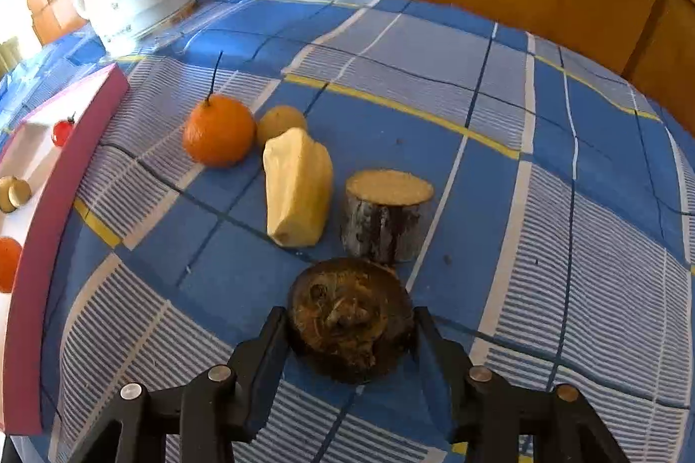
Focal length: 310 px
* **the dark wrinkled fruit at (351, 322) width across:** 1.7 inches
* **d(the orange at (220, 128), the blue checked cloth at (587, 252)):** 8.1 inches
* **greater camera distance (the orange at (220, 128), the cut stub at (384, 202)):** the orange
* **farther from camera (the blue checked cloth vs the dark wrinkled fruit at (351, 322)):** the blue checked cloth
